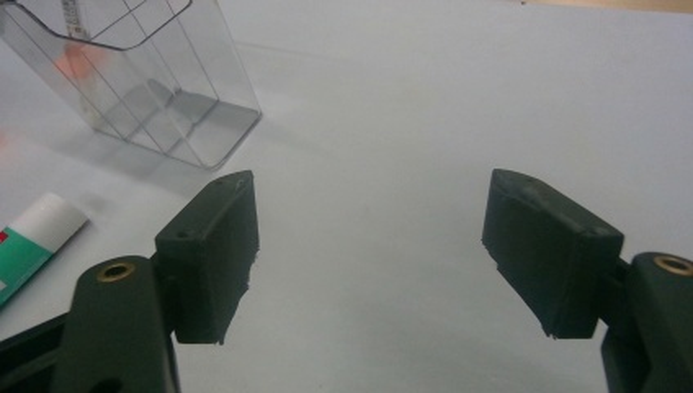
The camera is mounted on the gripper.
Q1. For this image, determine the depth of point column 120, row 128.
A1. 9.2 inches

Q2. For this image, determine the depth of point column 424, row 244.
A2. 7.0 inches

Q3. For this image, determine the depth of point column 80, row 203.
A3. 8.8 inches

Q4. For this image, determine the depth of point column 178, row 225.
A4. 2.8 inches

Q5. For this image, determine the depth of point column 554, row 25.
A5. 10.5 inches

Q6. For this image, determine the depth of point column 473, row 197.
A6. 7.4 inches

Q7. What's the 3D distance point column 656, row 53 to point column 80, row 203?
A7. 15.2 inches

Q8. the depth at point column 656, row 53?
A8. 9.2 inches

